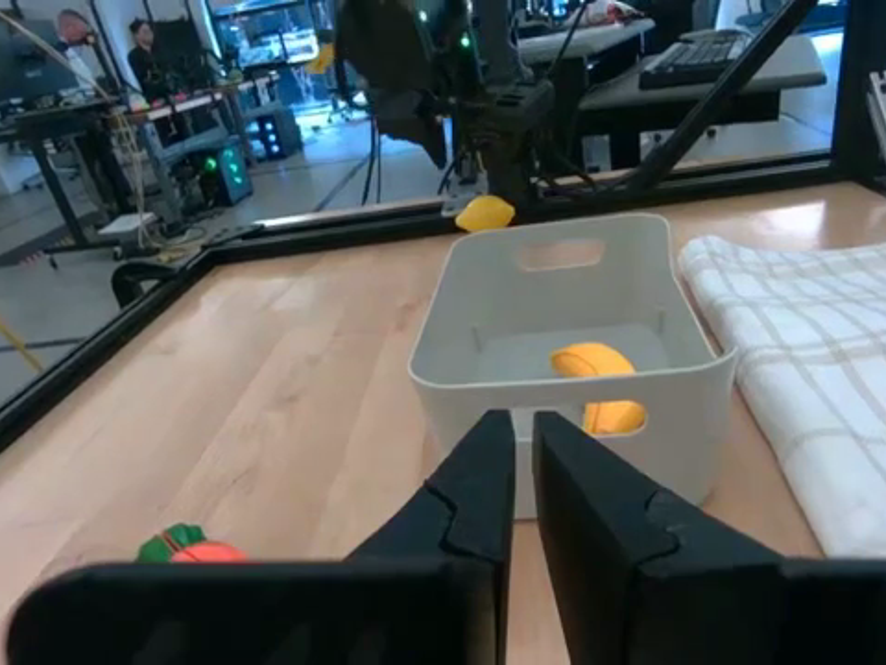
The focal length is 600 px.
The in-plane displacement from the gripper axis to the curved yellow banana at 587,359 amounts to 0.054 m to the right and 0.071 m down.
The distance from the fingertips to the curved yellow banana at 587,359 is 0.234 m.
